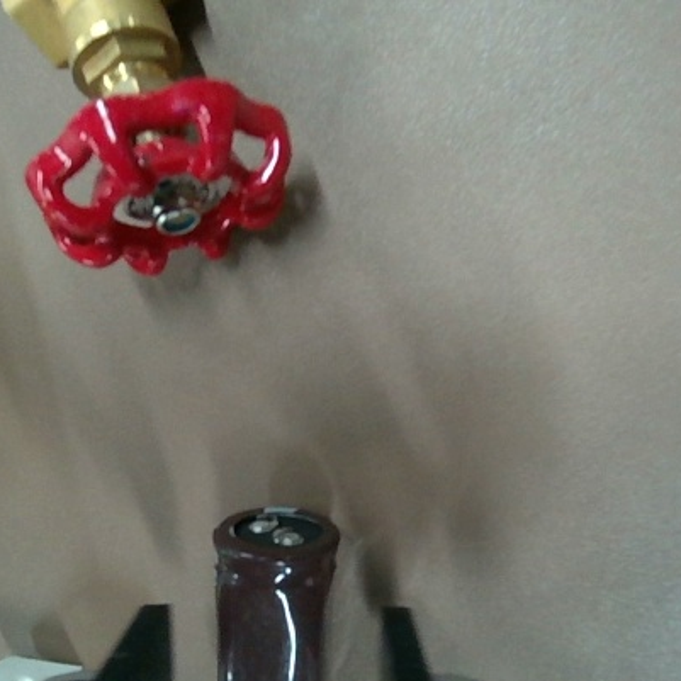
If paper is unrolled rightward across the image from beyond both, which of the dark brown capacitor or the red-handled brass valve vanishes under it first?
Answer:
the red-handled brass valve
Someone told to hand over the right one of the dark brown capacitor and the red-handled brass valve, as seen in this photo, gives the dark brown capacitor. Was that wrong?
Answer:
no
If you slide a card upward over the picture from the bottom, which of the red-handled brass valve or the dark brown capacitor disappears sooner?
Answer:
the dark brown capacitor
